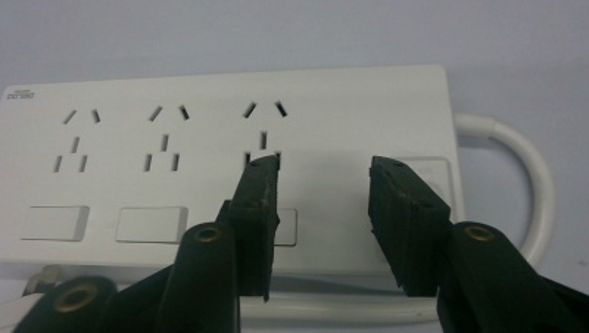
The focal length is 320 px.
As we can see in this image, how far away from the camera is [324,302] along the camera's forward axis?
0.122 metres

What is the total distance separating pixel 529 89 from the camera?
151mm

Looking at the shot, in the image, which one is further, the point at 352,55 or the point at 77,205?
the point at 352,55

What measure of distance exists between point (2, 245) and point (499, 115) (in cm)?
22.8

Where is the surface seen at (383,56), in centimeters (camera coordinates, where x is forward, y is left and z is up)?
(16.7, -4.7, 5.8)

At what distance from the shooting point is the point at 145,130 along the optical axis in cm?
14.3

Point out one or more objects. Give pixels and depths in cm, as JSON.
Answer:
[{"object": "power strip", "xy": [205, 134], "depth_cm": 13.8}]

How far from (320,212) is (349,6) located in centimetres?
12.5

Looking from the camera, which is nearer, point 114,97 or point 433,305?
point 433,305

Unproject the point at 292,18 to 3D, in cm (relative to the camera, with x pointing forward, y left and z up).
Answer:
(18.2, 0.1, 8.5)

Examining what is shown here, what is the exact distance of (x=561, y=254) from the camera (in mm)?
129

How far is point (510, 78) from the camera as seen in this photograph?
15.4cm

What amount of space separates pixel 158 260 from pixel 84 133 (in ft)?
0.234

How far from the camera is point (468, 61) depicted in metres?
0.160

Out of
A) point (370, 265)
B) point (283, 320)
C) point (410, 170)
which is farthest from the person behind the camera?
point (283, 320)

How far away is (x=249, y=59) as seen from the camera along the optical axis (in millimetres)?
177

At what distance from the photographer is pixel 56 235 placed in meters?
0.133

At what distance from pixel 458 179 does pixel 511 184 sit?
0.040 meters
